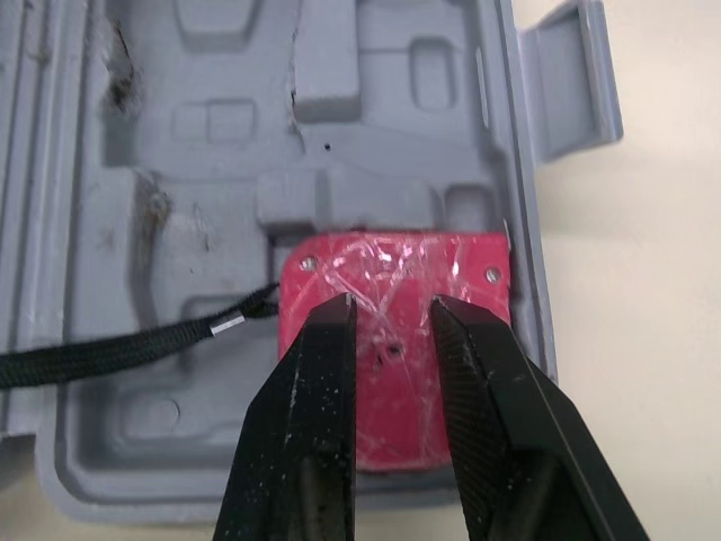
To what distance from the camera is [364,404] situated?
0.098 meters

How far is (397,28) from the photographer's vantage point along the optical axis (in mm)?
135

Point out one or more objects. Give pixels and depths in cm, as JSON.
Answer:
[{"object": "tape measure", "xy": [394, 328], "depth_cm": 10.3}, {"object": "tool case", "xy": [337, 112], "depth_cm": 12.6}]

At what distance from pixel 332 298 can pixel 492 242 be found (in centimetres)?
4.4

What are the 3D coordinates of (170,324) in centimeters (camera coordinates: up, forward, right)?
(-1.2, 10.5, -4.6)

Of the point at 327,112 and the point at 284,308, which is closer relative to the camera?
the point at 284,308

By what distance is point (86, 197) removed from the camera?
0.370 feet

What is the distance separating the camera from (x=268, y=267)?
0.401 ft

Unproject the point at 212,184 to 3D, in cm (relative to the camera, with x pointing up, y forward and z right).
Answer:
(2.5, 12.6, -4.3)

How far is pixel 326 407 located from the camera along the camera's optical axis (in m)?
0.063

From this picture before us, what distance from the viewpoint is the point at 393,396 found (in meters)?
0.099

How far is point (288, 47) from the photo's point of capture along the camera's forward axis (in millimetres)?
135

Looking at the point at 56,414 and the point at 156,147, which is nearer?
the point at 56,414

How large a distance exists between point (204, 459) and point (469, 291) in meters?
0.078

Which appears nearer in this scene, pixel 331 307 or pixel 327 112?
pixel 331 307

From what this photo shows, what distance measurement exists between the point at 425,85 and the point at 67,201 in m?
0.104

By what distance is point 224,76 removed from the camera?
0.435ft

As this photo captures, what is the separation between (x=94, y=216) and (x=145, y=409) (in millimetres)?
51
